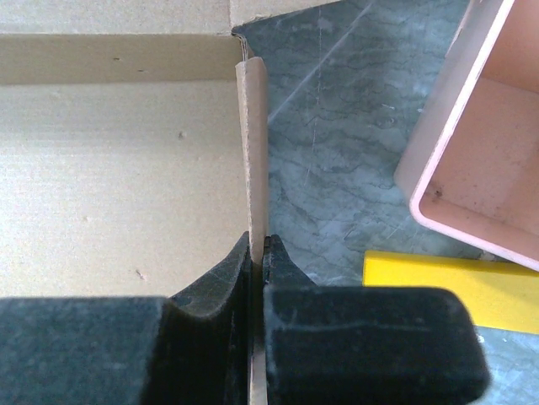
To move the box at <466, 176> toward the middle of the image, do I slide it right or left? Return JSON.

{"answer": "left"}

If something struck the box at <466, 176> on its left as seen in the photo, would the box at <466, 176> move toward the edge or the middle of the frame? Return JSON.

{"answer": "the edge"}

